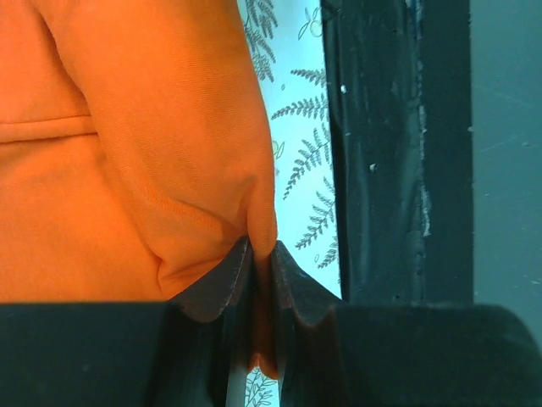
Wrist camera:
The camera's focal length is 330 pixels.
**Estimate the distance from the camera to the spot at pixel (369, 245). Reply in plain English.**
Maybe 21.2 cm.

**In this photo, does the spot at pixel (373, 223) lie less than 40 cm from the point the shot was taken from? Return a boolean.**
True

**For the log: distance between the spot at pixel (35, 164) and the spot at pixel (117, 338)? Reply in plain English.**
12.9 cm or so.

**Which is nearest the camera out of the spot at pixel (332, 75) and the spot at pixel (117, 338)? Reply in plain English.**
The closer one is the spot at pixel (117, 338).

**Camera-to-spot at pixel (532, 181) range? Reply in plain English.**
28.7 cm from the camera.

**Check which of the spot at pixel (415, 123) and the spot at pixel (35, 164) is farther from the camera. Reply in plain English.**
That would be the spot at pixel (415, 123).

